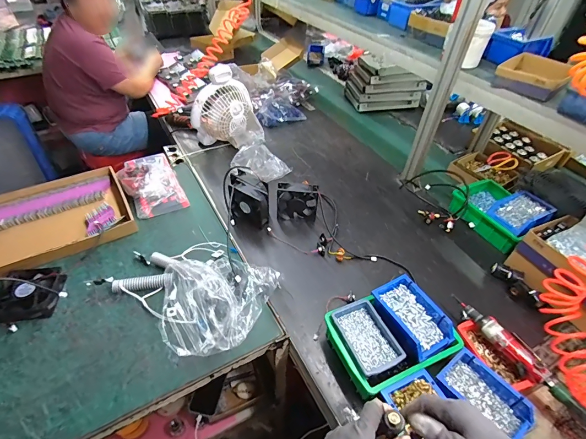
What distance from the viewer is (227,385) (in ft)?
3.263

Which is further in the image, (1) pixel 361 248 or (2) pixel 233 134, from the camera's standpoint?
(2) pixel 233 134

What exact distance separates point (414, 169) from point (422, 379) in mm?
700

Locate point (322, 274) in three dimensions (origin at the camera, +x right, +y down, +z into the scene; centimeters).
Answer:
(7.8, 14.6, 86.3)

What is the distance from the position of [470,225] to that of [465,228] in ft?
0.069

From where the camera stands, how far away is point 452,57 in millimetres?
878

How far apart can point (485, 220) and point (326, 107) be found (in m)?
0.901

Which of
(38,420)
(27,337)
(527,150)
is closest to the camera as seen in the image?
(38,420)

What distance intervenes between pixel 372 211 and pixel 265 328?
0.521 m

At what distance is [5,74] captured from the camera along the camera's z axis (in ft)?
5.451

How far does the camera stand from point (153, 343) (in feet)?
2.292

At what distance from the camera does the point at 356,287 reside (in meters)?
0.836

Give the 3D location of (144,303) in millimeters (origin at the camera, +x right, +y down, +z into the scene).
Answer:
(-354, 201, 762)

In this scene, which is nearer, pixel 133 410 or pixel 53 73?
pixel 133 410

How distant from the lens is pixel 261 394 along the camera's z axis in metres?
0.983

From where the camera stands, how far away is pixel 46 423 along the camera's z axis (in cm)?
58.6

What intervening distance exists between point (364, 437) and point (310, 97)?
1.521 meters

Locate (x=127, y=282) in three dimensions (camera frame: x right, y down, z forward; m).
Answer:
(-0.397, 0.152, 0.769)

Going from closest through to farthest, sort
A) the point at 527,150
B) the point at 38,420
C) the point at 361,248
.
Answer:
the point at 38,420 → the point at 361,248 → the point at 527,150

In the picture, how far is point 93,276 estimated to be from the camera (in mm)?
810

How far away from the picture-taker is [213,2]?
2.187 m

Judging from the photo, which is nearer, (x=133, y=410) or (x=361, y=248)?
(x=133, y=410)

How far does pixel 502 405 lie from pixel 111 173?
1212mm
